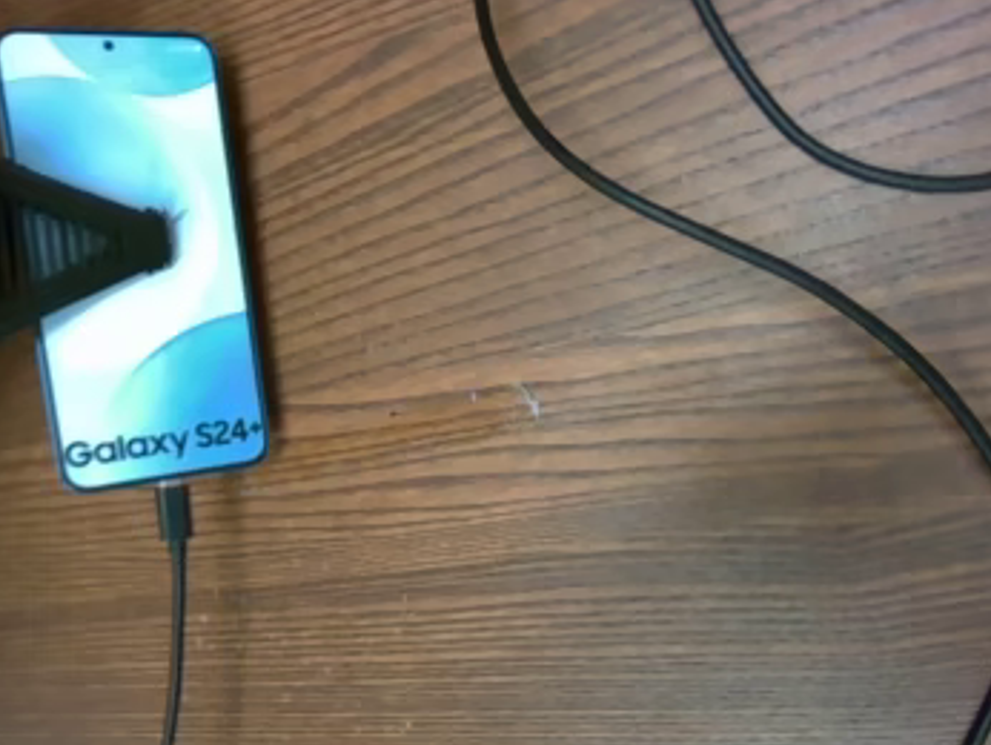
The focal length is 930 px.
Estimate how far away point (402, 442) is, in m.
0.35
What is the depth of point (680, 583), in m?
0.32
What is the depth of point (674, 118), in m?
0.30
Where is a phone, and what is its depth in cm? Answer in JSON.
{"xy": [113, 93], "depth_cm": 32.5}
